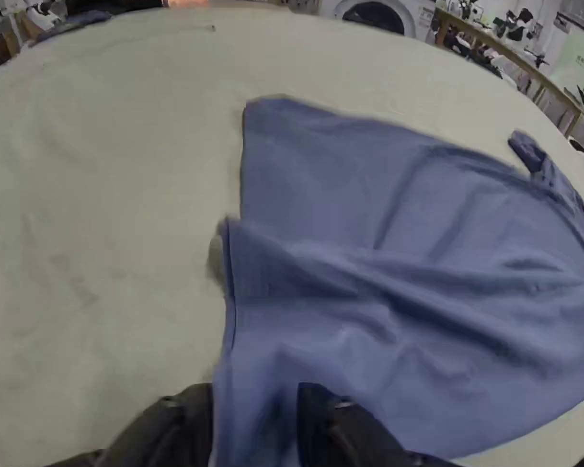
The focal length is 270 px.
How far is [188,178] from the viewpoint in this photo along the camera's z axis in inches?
8.13

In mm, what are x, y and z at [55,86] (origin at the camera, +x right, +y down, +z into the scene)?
(-354, -252, 279)

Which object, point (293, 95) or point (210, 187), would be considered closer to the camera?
point (210, 187)

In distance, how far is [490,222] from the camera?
25.7cm

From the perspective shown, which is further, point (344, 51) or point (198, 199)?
point (344, 51)

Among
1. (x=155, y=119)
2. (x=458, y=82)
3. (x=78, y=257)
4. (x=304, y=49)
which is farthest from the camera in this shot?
(x=458, y=82)

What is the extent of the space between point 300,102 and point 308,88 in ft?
0.17

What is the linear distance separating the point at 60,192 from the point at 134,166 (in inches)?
2.77

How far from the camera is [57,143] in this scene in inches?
8.07

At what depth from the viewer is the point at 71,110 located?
9.50 inches

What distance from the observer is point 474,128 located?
0.39 metres

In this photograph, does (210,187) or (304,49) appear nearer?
(210,187)

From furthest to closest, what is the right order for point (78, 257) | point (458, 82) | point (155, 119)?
point (458, 82) > point (155, 119) > point (78, 257)

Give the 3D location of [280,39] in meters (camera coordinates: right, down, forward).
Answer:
(-0.009, -0.384, 0.459)

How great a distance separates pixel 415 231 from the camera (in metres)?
0.23

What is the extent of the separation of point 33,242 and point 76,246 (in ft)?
0.14

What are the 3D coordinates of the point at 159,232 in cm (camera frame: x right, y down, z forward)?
(-9.2, -0.3, 17.6)

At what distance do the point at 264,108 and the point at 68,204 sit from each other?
8.38 inches

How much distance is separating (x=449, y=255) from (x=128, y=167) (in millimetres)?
291

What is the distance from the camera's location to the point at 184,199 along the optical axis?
195 millimetres

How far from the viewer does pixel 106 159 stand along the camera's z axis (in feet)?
0.66

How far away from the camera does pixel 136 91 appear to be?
10.85 inches

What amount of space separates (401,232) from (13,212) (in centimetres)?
33.9
